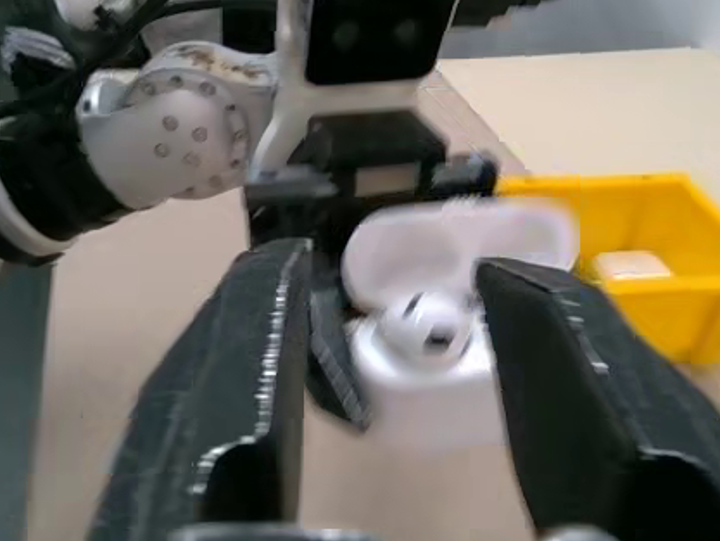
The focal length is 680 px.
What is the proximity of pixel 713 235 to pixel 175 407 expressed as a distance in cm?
46.8

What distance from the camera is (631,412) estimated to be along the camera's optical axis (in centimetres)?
6.4

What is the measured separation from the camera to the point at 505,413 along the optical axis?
0.090 meters

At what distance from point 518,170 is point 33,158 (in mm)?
431

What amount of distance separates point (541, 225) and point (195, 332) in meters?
0.116

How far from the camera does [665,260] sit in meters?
0.482

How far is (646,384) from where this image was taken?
0.066 meters

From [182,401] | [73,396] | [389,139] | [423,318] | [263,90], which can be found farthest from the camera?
[73,396]

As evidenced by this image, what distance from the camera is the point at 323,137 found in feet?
0.673

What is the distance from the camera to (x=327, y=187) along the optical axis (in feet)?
0.648

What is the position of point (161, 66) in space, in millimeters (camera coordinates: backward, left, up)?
(-255, 76, 78)

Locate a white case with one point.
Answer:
[634, 268]

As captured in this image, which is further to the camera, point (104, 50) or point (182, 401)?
point (104, 50)

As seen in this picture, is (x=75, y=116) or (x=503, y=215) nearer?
(x=503, y=215)

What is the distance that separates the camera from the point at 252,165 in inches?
9.91

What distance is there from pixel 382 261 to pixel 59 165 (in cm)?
17.9

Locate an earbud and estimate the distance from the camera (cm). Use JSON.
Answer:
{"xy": [430, 315], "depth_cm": 15.0}

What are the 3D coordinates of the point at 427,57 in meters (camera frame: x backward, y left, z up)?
(-0.199, -0.020, 0.063)

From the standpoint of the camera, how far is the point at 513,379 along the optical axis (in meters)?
0.084
